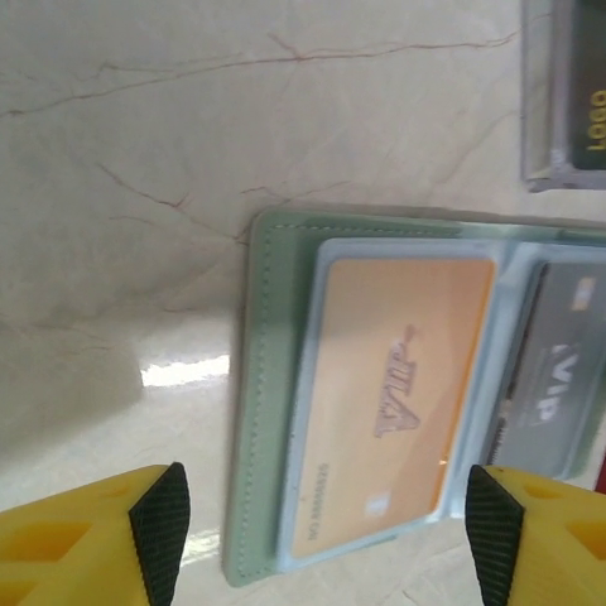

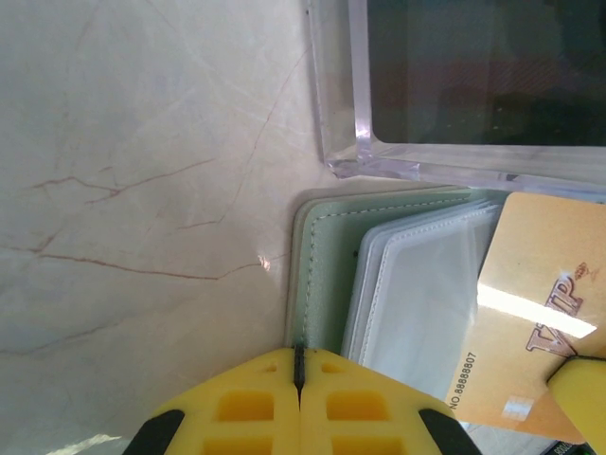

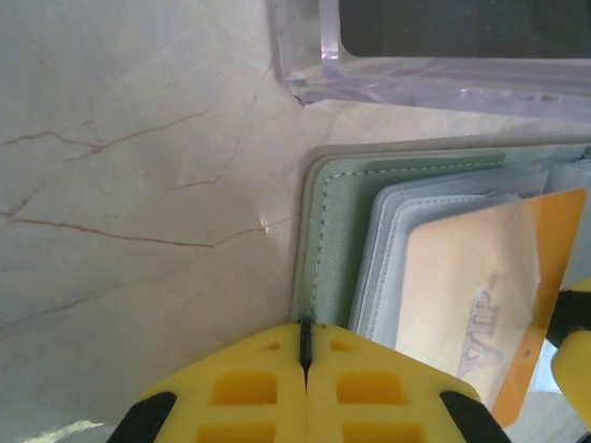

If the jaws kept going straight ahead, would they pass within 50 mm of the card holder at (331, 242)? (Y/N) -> Y.
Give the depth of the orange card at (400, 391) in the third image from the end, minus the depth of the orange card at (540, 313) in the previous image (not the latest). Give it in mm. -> 22 mm.
